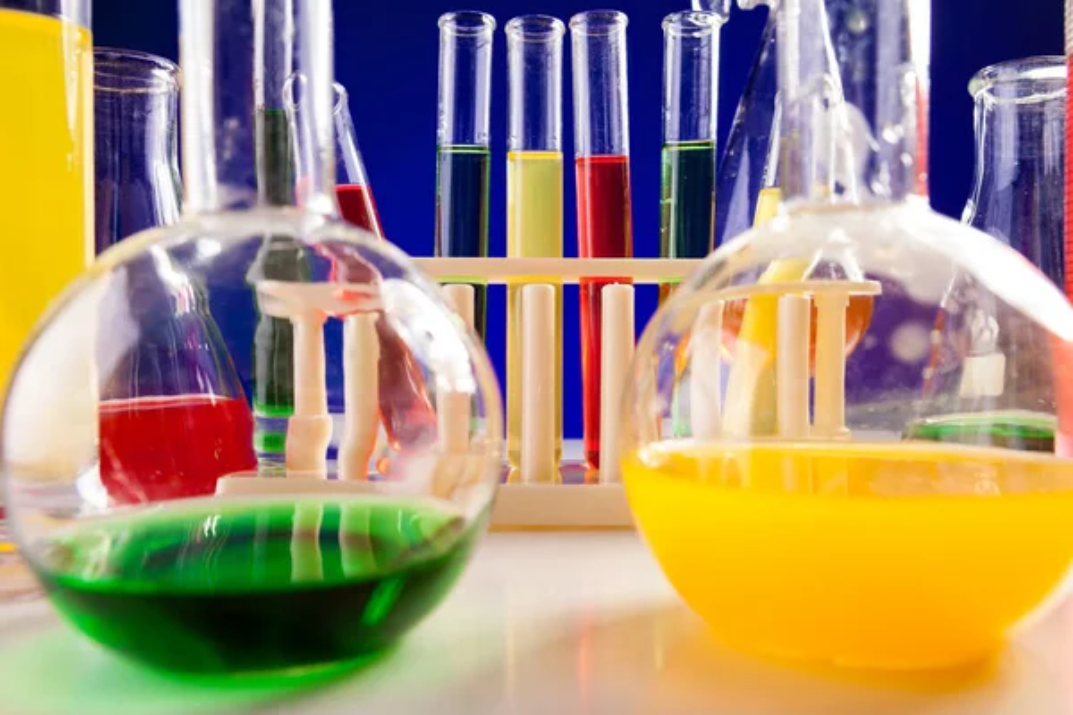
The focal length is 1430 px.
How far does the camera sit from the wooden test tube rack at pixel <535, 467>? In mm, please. I'd estimate 439 mm.
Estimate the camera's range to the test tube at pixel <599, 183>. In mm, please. Estimated at 492 mm.
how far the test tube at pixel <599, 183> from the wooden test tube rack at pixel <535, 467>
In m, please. approx 0.110 m
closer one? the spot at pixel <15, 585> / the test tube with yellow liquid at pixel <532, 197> Should be the spot at pixel <15, 585>.
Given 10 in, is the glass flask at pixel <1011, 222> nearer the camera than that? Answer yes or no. No.
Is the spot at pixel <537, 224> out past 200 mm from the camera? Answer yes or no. Yes.
